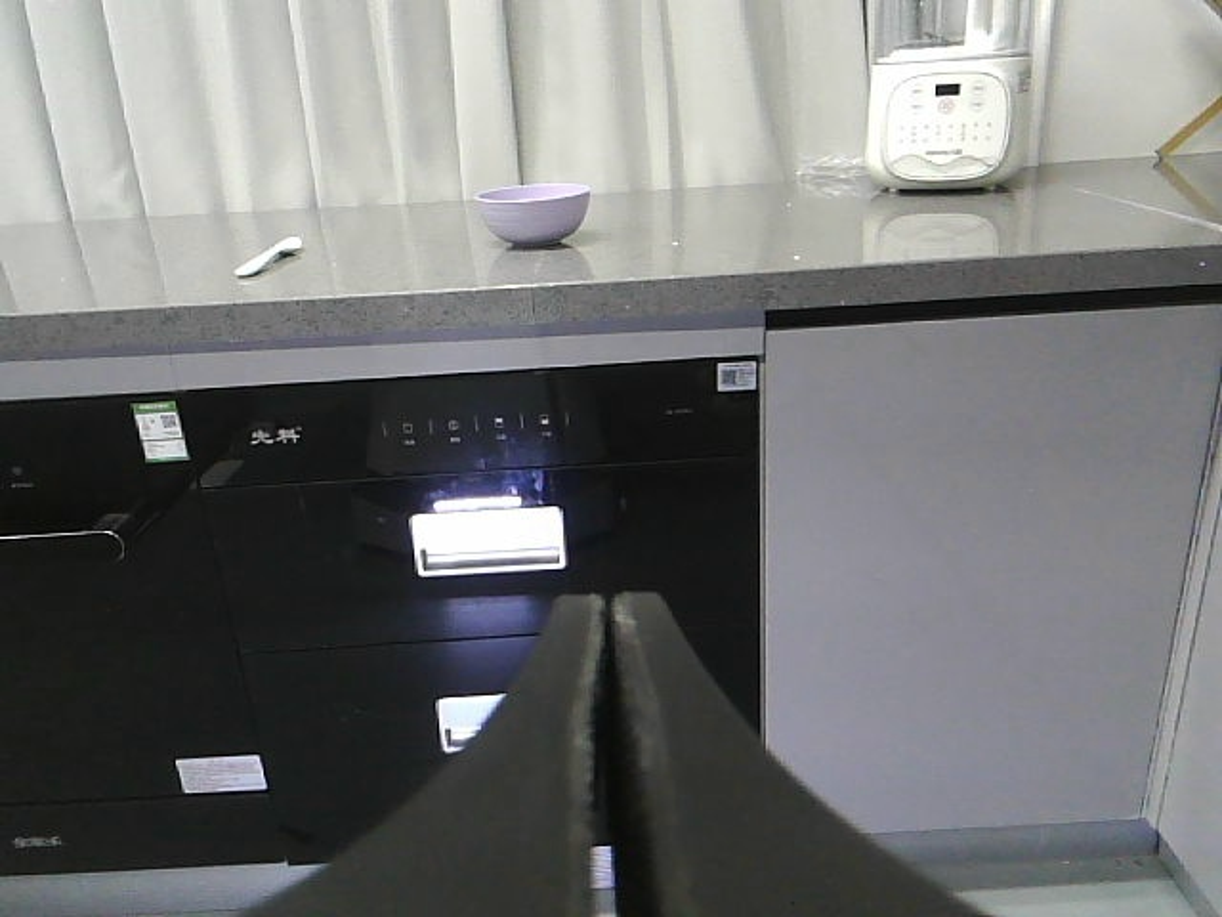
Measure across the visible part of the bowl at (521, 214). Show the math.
Real span ≈ 11.4 cm
Endpoints: (482, 214), (585, 214)
Span in pixels = 585 − 482 = 103 px
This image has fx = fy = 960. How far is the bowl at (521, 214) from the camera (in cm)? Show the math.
Depth = focal length × real span / span in pixels = 960 × 11.4 / 103 = 106.3 cm
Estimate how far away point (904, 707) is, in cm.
112.4
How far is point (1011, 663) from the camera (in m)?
1.099
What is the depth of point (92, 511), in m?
1.013
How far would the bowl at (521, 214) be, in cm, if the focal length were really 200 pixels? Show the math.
Depth = focal length × real span / span in pixels = 200 × 11.4 / 103 = 22.1 cm
